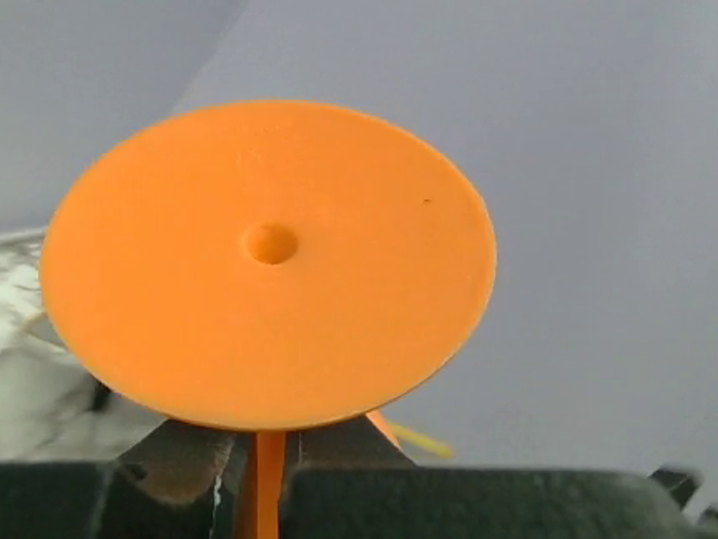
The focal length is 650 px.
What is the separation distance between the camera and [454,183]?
0.115m

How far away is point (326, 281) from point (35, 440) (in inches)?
22.86

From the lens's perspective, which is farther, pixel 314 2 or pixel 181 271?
pixel 314 2

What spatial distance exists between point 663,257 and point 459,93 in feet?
0.842

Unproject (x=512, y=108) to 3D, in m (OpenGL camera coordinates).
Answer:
(0.153, 0.161, -0.665)

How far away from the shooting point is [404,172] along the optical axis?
0.117 m

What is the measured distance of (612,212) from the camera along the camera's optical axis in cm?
65.1

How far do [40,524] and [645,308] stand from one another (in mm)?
698

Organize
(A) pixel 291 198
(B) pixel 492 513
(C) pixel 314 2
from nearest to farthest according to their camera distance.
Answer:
(B) pixel 492 513 < (A) pixel 291 198 < (C) pixel 314 2

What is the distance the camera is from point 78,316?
3.87 inches

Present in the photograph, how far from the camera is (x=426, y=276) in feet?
0.344

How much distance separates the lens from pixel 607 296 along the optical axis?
673mm

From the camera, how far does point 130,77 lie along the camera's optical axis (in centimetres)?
70.9

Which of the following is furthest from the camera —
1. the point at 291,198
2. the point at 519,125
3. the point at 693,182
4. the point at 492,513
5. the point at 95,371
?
the point at 519,125

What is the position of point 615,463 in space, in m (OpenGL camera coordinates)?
(0.271, -0.205, -0.708)

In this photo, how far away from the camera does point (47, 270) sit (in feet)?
0.337

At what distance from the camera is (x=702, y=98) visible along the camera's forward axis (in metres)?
0.597

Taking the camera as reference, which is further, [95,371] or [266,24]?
[266,24]

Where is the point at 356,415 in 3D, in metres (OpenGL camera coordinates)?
(0.000, -0.020, -0.091)

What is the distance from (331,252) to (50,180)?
2.409ft

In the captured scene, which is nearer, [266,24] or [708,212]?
[708,212]

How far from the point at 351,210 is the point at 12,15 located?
21.44 inches
